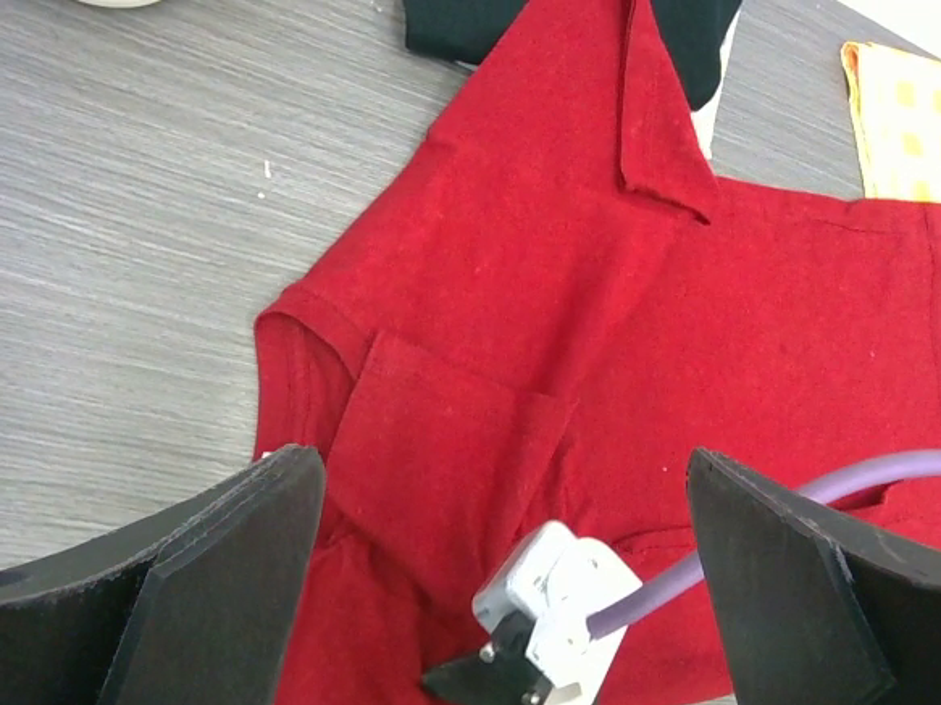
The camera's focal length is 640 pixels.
Which side of the image centre has room free of the collar, left or right?
A) left B) right
Answer:
A) left
If the image were mirrored left to right before planning, on which side, left or right, would the collar appear?
A) right B) left
Answer:
B) left
